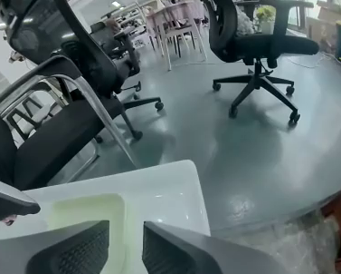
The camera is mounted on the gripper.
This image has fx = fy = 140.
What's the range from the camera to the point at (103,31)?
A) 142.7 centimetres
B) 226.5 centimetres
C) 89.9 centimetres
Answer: B) 226.5 centimetres
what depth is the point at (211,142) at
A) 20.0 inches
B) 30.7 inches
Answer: B) 30.7 inches
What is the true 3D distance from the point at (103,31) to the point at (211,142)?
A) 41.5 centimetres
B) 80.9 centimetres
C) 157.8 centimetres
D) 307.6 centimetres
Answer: D) 307.6 centimetres
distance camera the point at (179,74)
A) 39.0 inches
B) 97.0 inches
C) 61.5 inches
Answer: C) 61.5 inches
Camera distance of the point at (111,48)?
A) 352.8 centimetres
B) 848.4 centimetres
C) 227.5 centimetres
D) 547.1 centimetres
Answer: C) 227.5 centimetres
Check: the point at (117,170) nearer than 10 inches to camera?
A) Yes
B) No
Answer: B) No
